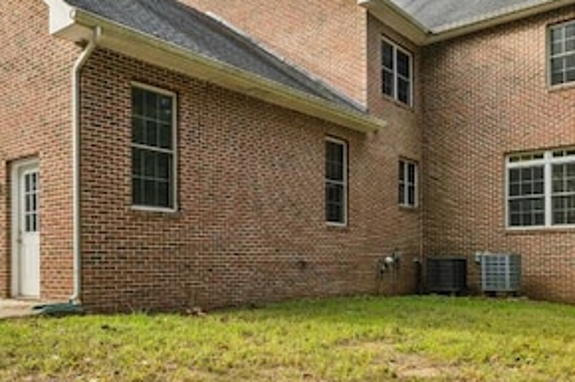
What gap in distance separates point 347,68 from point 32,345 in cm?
906

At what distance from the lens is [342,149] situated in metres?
11.3

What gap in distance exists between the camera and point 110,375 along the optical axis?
3.90 m

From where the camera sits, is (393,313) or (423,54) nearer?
(393,313)

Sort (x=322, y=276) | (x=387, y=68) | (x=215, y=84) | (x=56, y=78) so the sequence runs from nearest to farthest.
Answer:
(x=56, y=78)
(x=215, y=84)
(x=322, y=276)
(x=387, y=68)

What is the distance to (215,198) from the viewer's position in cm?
847

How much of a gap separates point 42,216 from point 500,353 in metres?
5.61

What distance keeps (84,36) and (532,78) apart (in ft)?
30.5

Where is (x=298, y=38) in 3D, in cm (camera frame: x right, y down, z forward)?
(16, -331, 1298)

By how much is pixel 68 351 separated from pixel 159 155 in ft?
12.7

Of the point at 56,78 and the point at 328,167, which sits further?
the point at 328,167

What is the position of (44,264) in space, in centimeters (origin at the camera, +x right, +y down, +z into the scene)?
(-316, 95, 696)

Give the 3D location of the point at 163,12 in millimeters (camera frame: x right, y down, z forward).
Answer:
(-2249, -3129, 10234)

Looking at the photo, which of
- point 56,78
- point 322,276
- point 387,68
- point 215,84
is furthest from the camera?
point 387,68

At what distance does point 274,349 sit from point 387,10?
8.84 m

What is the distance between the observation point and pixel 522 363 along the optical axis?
505 centimetres

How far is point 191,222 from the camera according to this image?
805 centimetres

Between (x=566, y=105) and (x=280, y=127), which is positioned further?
(x=566, y=105)

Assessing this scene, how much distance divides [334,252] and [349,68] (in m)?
3.92

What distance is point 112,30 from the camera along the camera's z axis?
686 cm

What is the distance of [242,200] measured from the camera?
8.93 metres

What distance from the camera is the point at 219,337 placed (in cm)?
547

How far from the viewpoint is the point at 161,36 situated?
25.8ft
